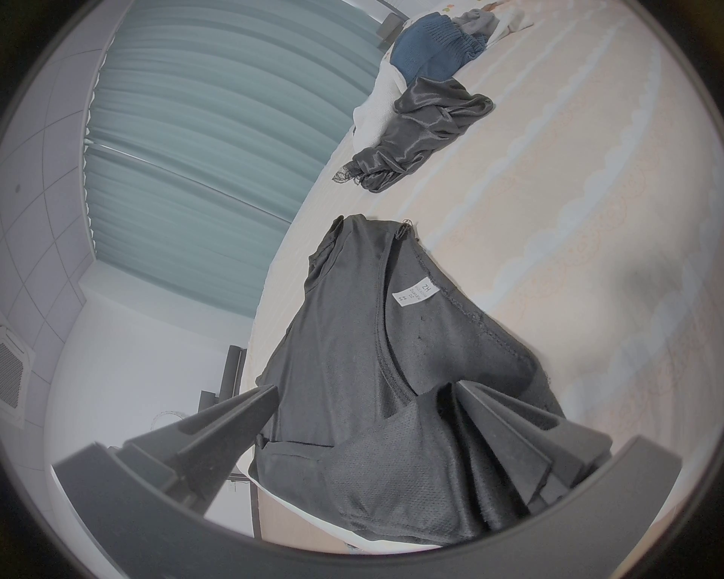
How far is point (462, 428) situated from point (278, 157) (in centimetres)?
171.9

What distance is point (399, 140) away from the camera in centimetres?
21.6

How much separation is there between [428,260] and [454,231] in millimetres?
33

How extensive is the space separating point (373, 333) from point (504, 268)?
12.3 centimetres

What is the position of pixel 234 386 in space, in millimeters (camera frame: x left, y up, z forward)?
(1475, -1129, 1881)

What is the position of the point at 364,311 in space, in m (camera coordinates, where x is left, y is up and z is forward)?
(-0.003, -0.024, 0.208)

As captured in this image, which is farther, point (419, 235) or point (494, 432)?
point (419, 235)

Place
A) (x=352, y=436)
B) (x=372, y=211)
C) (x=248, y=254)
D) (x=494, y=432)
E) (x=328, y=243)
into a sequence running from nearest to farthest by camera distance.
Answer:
(x=494, y=432) < (x=352, y=436) < (x=372, y=211) < (x=328, y=243) < (x=248, y=254)

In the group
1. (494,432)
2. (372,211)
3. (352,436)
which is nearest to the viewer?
(494,432)

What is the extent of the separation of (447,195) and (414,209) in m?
0.04

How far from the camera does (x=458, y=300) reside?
0.12m

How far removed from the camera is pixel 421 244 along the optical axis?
0.585 feet

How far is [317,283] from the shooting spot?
352 mm

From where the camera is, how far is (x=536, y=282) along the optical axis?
0.286 feet

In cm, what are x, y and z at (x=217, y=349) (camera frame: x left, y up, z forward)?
(180.7, -74.7, 205.5)

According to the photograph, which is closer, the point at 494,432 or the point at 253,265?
the point at 494,432

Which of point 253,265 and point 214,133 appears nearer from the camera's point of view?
point 214,133

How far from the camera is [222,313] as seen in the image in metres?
2.28

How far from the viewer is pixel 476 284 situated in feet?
0.40

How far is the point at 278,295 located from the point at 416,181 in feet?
2.13

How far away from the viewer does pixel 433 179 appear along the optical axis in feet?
0.62

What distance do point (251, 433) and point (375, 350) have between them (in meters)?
0.12

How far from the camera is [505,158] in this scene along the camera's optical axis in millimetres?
120
